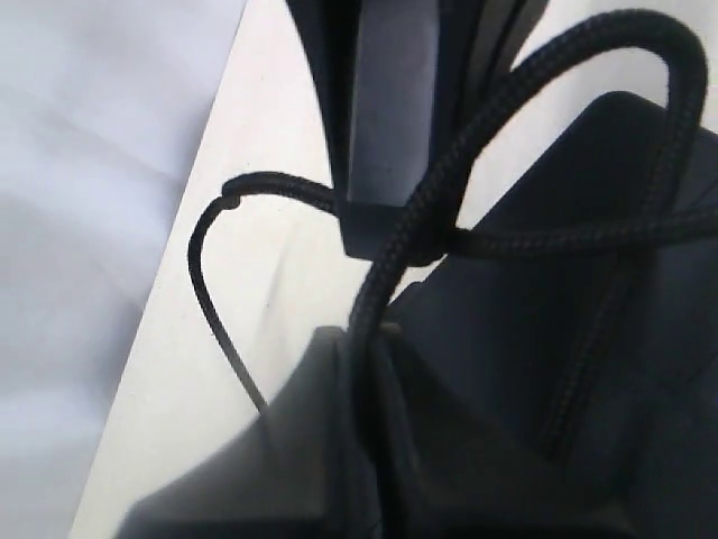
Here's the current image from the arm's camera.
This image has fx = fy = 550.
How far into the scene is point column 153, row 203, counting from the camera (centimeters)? 44.7
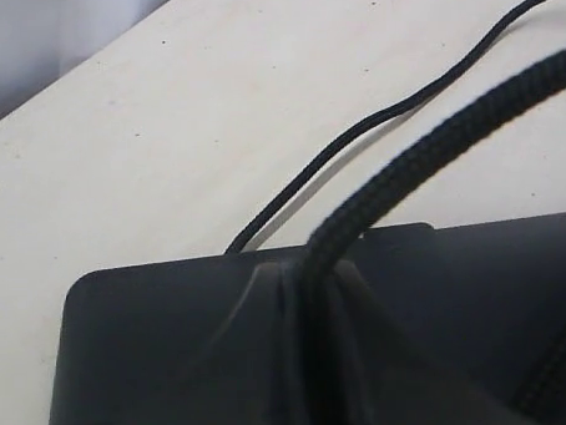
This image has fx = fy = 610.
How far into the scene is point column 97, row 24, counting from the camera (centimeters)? 42.0
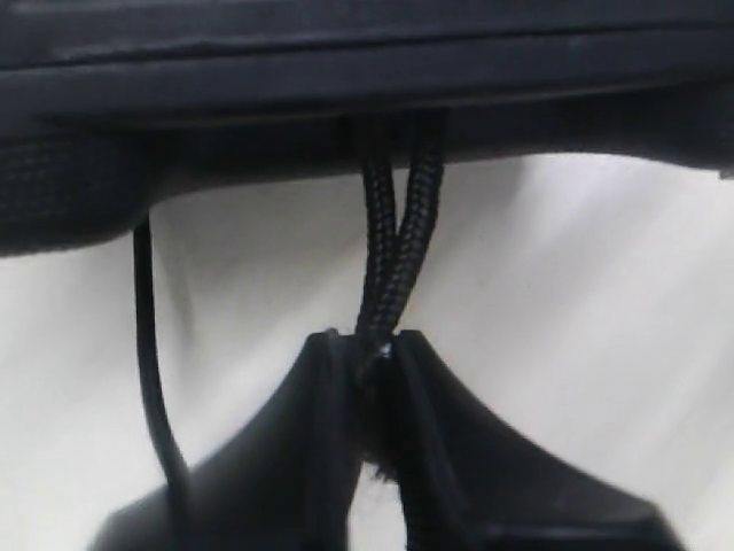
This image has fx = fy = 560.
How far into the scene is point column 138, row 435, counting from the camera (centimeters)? 24.6
